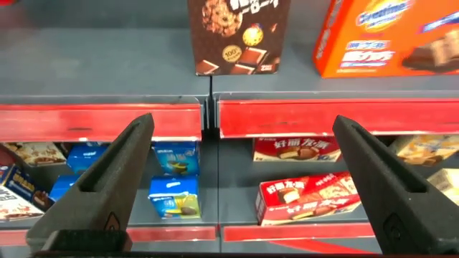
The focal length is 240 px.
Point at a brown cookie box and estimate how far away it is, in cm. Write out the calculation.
Position in the image: (239, 36)
Opposite edges: (191, 37), (284, 37)
Apparent span = 284 - 191 = 93 px
Actual span ≈ 9.1 cm
Depth = focal length × actual span / apparent span = 240 × 9.1 / 93 = 23.5 cm
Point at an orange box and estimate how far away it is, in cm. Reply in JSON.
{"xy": [391, 36], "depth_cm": 22.2}
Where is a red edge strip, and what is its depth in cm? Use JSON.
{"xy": [100, 117], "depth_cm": 24.1}
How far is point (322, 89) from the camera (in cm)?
24.5
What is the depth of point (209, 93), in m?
0.25
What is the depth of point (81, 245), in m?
0.06
